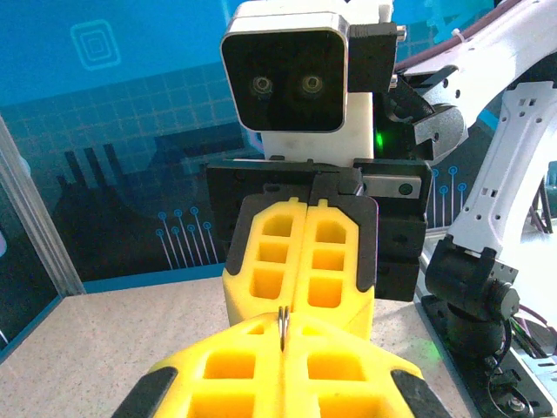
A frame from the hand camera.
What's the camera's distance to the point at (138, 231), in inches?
29.5 inches

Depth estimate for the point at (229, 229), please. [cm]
16.7 centimeters

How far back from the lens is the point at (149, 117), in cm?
65.0 centimeters

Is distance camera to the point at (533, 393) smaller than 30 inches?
yes

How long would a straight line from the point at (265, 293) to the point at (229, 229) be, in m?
0.059 meters

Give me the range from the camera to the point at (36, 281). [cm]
72.4 centimeters

